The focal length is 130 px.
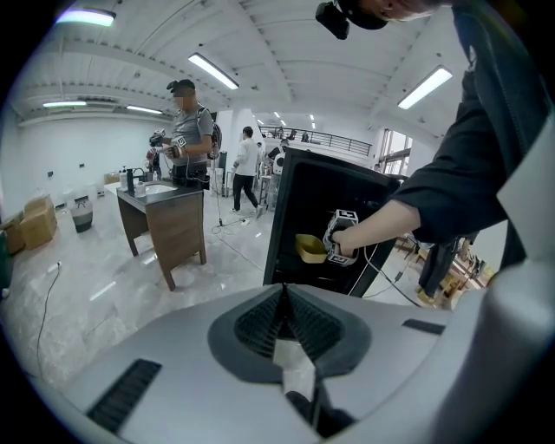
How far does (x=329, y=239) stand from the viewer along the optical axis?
1.356 ft

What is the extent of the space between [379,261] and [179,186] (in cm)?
148.7

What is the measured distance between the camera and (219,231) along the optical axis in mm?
1832

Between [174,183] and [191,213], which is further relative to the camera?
[174,183]

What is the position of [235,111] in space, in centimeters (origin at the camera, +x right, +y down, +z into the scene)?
(-125.1, -313.7, 297.1)

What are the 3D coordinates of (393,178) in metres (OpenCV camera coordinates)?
(0.355, -0.136, 0.322)

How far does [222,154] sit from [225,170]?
0.489m

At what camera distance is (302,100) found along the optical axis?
8.025 feet

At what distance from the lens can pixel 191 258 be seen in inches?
48.05

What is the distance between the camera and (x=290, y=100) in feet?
7.811

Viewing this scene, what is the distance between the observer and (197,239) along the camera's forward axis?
1042 mm

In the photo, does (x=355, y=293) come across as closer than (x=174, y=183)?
Yes

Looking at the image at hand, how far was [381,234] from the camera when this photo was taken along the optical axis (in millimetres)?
269

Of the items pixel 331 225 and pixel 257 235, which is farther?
pixel 257 235

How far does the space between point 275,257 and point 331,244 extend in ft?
0.652

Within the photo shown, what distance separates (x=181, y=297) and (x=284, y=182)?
1165 millimetres

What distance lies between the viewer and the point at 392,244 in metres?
0.349
